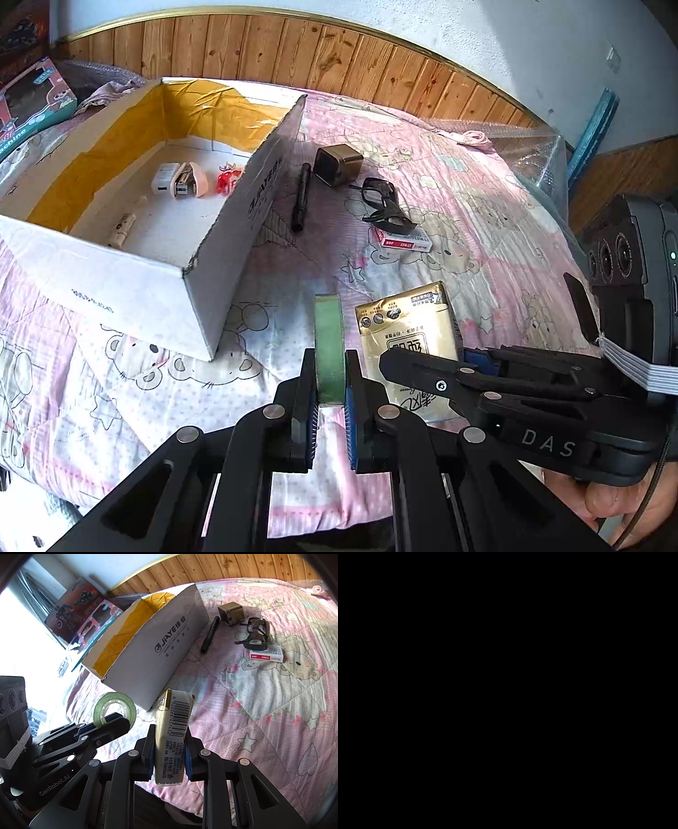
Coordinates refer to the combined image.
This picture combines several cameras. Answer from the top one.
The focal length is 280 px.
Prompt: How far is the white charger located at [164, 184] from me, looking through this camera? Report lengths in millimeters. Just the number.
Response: 283

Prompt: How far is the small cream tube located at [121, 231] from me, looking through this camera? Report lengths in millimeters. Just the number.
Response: 236

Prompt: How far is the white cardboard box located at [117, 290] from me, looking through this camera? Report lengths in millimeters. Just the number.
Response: 136

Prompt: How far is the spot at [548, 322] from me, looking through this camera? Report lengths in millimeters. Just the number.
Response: 364

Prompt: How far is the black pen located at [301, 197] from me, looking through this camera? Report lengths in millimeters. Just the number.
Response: 339

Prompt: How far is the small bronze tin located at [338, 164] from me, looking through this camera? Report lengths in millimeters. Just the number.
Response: 357

